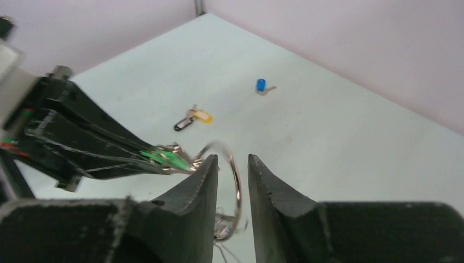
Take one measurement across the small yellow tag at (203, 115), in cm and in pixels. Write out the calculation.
Actual size ≈ 4.9 cm
Opposite edges: (194, 111), (212, 120)
Size in pixels = √((212 - 194)² + (120 - 111)²) = 20 px
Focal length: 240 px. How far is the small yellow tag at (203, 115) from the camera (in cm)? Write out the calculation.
Depth = focal length · actual size / size in pixels = 240 · 4.9 / 20 = 58.8 cm
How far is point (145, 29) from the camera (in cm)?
79.0
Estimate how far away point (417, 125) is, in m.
0.532
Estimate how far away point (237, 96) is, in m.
0.591
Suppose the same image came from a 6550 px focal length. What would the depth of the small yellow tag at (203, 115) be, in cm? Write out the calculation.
Depth = focal length · actual size / size in pixels = 6550 · 4.9 / 20 = 1604.8 cm
